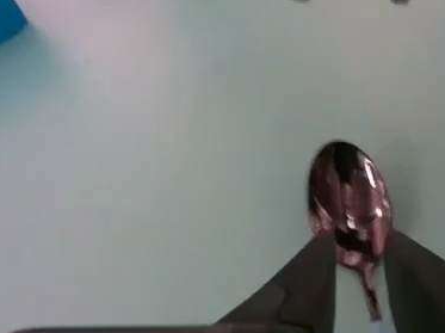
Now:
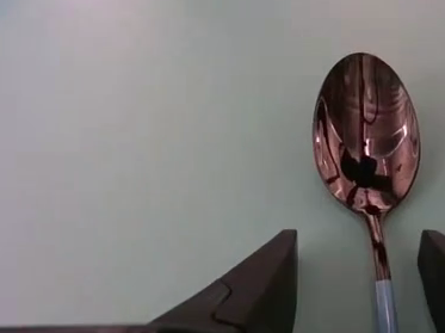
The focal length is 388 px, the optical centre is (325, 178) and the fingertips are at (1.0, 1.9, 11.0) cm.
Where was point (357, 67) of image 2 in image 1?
[337, 155]
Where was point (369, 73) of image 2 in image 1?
[347, 160]
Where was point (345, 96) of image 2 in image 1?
[329, 181]
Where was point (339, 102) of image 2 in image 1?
[325, 187]
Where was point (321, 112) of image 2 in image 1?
[311, 197]
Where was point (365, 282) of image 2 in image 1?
[363, 323]
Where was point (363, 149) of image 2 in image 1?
[346, 223]
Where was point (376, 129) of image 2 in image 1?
[356, 206]
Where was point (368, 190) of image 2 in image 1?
[352, 253]
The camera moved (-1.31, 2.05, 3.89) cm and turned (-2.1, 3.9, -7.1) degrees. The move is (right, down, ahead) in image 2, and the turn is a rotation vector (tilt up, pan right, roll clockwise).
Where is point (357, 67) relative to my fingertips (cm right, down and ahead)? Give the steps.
Same point in image 1: (337, 155)
Lens distortion: small
With the camera's turn undone = (337, 155) rotated by (2.1, -3.9, 7.1) degrees = (314, 141)
Disparity in y = 141 - 67 = 74 px
Pixels from centre = 141 - 178 = -37 px
Depth = (focal length × move down - pixels from centre × move ahead) / disparity = (388 × 2.05 - (-37) × 3.89) / 74 = (795.4 - (-143.93)) / 74 = 939.33 / 74 = 12.7 cm
Right of the camera = (x - centre x) × depth / focal length = (357 - 325) × 12.7 / 388 = 1.0 cm
Down from the camera = (y - centre y) × depth / focal length = (67 - 178) × 12.7 / 388 = -3.6 cm
Offset = (right, down, depth) - fingertips = (1.0, -3.6, 12.7) - (1.0, 1.9, 11.0) = (0.0, -5.5, 1.7) cm
If I closed now, would that point be between the fingertips? no
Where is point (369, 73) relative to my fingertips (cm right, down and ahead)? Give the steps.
Same point in image 1: (347, 160)
Lens distortion: small
With the camera's turn undone = (347, 160) rotated by (2.1, -3.9, 7.1) degrees = (324, 147)
Disparity in y = 147 - 73 = 74 px
Pixels from centre = 147 - 178 = -31 px
Depth = (focal length × move down - pixels from centre × move ahead) / disparity = (388 × 2.05 - (-31) × 3.89) / 74 = (795.4 - (-120.59)) / 74 = 915.99 / 74 = 12.4 cm
Right of the camera = (x - centre x) × depth / focal length = (369 - 325) × 12.4 / 388 = 1.4 cm
Down from the camera = (y - centre y) × depth / focal length = (73 - 178) × 12.4 / 388 = -3.4 cm
Offset = (right, down, depth) - fingertips = (1.4, -3.4, 12.4) - (1.0, 1.9, 11.0) = (0.4, -5.3, 1.4) cm
If I closed now, would that point be between the fingertips? no
